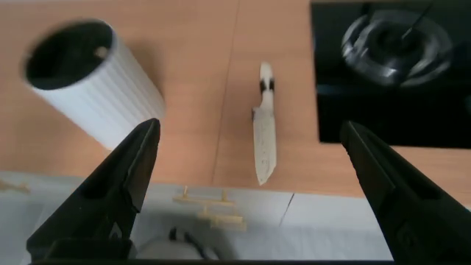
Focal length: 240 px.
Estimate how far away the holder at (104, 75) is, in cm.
35.5
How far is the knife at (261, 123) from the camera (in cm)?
46.9
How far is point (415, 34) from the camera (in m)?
0.523
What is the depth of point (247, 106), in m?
0.499
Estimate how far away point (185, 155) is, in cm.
46.4
